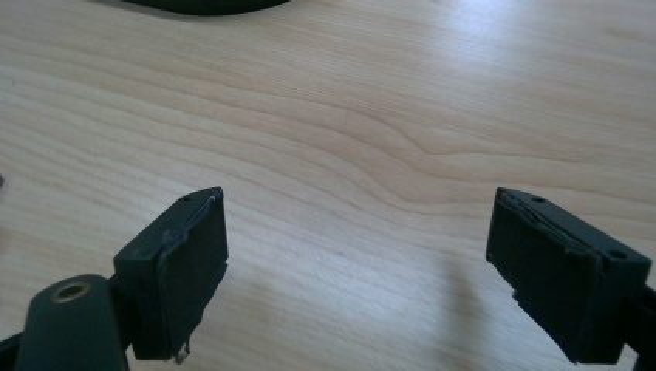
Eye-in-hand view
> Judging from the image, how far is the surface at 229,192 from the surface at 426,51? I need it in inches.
5 in
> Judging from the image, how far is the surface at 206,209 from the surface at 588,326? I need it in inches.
3 in
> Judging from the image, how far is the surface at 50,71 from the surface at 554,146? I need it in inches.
10 in
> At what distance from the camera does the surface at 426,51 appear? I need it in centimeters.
17 cm
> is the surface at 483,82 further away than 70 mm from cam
yes
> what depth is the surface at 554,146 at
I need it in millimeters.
139 mm
